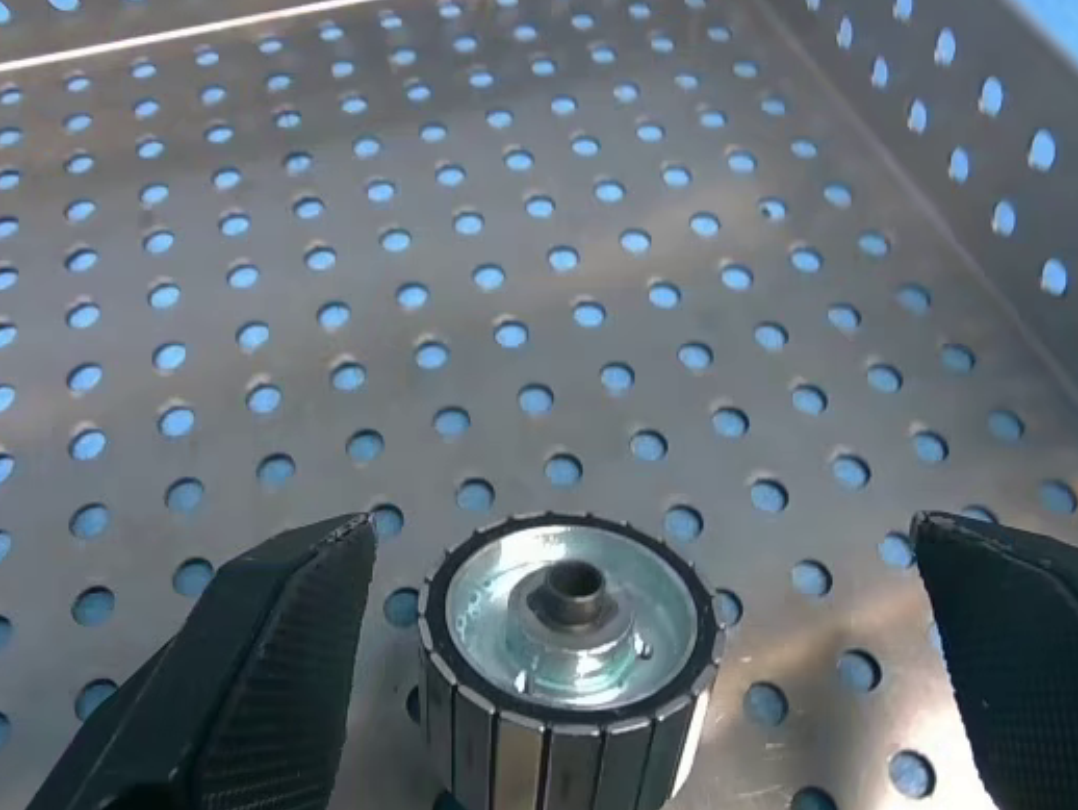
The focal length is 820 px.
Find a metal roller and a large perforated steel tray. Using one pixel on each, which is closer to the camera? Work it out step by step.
Metal roller: at (573, 640), depth ~ 9.2 cm
Large perforated steel tray: at (752, 255), depth ~ 16.8 cm
Compare the depths: 9.2 < 16.8
Answer: metal roller
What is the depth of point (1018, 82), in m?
0.15
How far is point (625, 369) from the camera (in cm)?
15.1
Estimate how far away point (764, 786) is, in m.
0.11
